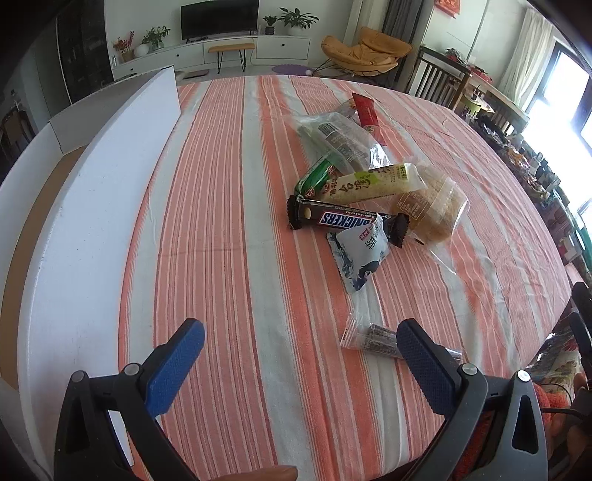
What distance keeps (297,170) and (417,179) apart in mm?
136

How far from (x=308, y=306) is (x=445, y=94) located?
2.27 meters

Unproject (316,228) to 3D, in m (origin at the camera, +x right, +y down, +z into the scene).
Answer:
(0.016, -0.024, 0.214)

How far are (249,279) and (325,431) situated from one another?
13.5cm

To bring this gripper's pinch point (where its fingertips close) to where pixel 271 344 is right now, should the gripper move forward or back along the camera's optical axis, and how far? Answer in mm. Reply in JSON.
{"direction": "forward", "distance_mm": 28}

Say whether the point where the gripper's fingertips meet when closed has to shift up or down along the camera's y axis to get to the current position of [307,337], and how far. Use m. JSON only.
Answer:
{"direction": "down", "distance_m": 0.027}

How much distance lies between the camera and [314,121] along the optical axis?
24.1 cm

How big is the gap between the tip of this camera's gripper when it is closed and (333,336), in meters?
0.05

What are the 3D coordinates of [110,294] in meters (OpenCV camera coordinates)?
(-0.157, 0.033, 0.140)

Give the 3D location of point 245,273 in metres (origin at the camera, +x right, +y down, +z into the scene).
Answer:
(-0.044, 0.016, 0.184)

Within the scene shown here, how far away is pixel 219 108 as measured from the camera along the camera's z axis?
0.32 meters

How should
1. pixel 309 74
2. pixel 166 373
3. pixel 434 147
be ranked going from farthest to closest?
pixel 309 74 → pixel 434 147 → pixel 166 373

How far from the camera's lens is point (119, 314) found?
0.487 feet

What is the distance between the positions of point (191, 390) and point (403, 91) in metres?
2.77

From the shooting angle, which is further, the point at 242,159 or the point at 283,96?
the point at 283,96

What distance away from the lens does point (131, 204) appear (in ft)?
0.60

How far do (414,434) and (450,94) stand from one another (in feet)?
7.45

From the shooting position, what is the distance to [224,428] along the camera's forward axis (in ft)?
0.40

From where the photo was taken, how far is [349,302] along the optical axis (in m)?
0.18

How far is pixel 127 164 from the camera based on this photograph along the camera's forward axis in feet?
0.54

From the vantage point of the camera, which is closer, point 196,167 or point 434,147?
point 196,167

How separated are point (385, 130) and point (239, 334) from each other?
38.5 cm

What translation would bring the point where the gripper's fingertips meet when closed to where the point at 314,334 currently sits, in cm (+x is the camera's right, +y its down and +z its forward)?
(1.2, 2.6, 3.6)

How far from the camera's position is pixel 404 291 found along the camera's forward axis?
0.629ft

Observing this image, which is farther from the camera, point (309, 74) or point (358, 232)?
point (309, 74)

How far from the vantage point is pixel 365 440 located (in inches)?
4.93

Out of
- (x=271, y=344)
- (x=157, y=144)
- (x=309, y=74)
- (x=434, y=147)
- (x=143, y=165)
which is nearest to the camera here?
(x=271, y=344)
